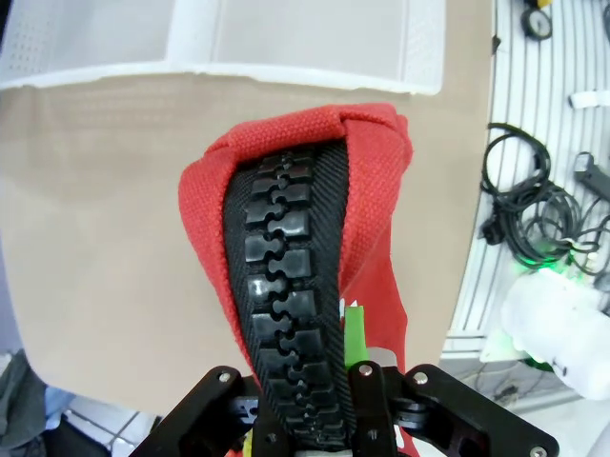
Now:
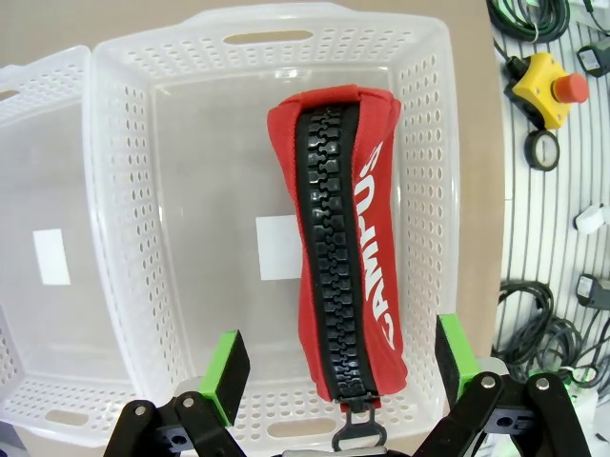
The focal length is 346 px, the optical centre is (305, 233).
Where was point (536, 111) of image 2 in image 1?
out of view
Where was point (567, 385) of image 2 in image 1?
[568, 263]
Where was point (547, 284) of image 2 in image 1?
[545, 145]
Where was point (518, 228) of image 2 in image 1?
[516, 81]
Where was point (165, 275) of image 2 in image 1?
out of view
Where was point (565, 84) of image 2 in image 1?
out of view
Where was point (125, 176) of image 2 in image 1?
out of view
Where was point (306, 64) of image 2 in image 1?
out of view
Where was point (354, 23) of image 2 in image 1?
out of view
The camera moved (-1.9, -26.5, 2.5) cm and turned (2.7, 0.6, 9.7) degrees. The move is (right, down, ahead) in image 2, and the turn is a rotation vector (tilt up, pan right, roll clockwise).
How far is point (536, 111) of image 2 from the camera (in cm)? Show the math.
Same point in image 1: out of view, so can't triangulate
Estimated depth ≈ 36.4 cm
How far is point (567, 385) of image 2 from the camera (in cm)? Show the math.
Same point in image 1: (568, 263)
Lens distortion: too large to triangulate
Estimated depth ≈ 43.4 cm
